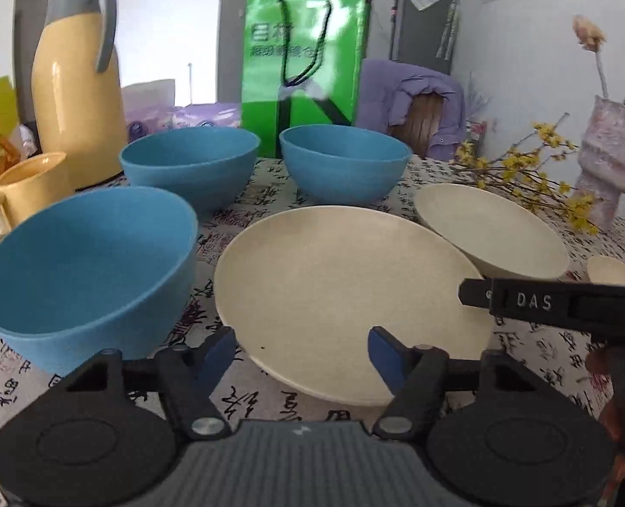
Q: how far behind the surface at (280, 267), depth-wise, is the surface at (483, 67) in cm? Leave out the unit.
A: 144.6
Q: Compare the depth of the surface at (438, 58) and the surface at (504, 184); which is closer to the camera?
A: surface at (504, 184)
Q: Give the range difference of the surface at (144, 22) relative to the surface at (280, 173). Report lengths in cm. Leave out the unit.
A: 155.6
Q: Can you tell how far the surface at (350, 409) is from the camera in cm? Leave out the unit.
A: 16.1
Q: How distant is the surface at (144, 22) from the surface at (280, 173) in cm? Leave out the unit.
A: 284.9
